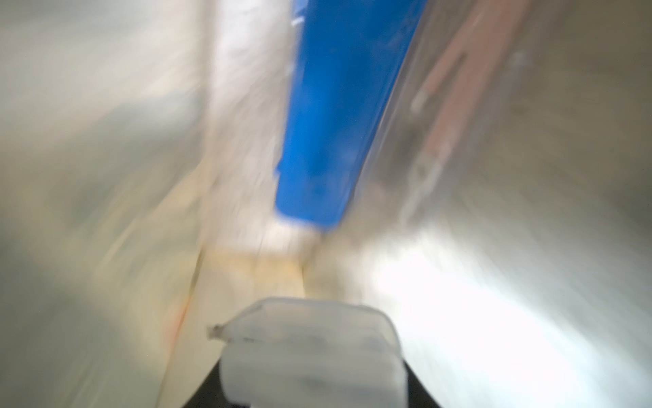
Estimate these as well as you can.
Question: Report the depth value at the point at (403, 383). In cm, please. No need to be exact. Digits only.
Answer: 6

